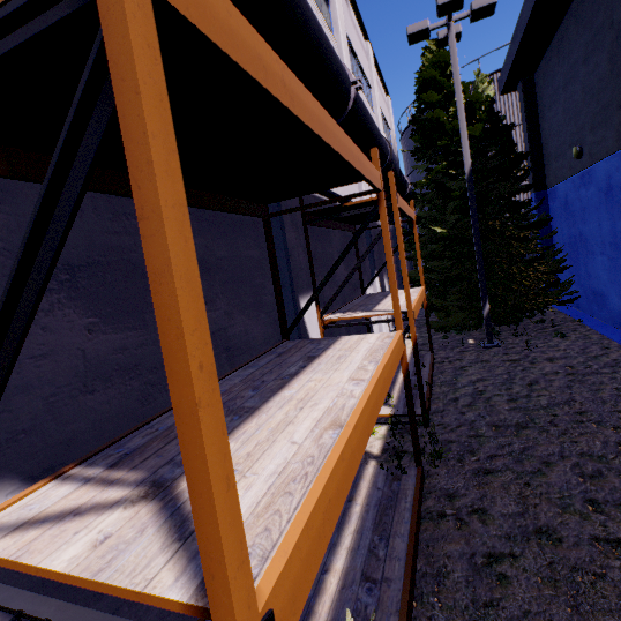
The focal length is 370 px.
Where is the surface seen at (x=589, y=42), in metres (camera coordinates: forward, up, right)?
(10.50, 7.66, 7.91)

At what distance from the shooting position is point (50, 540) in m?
1.77

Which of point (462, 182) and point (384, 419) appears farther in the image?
point (462, 182)

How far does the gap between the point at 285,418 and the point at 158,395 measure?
54.4 inches

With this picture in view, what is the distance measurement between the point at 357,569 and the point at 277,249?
174 inches

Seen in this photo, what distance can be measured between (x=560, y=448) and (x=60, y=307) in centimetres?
686

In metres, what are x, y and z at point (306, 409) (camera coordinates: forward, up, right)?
(2.94, -0.77, -0.04)

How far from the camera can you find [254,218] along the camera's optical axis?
5578 mm

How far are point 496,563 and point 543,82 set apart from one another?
58.5 feet

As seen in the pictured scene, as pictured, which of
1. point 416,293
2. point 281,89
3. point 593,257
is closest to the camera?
point 281,89

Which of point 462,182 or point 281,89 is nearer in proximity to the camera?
point 281,89

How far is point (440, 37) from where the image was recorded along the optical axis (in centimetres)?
1144

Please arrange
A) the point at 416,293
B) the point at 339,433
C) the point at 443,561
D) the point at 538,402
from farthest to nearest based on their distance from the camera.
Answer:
1. the point at 416,293
2. the point at 538,402
3. the point at 443,561
4. the point at 339,433

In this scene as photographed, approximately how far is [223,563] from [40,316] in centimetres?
225

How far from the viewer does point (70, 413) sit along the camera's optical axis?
2636 mm

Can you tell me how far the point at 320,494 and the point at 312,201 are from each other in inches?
287

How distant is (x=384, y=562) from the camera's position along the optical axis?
3957mm

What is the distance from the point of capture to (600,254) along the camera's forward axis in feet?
39.2

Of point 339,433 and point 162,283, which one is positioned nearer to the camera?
point 162,283

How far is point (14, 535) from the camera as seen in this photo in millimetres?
1851

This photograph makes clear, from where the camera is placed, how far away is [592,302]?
1324 cm

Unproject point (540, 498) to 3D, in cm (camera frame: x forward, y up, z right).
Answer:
(490, -236, 290)

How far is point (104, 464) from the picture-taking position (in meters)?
2.48
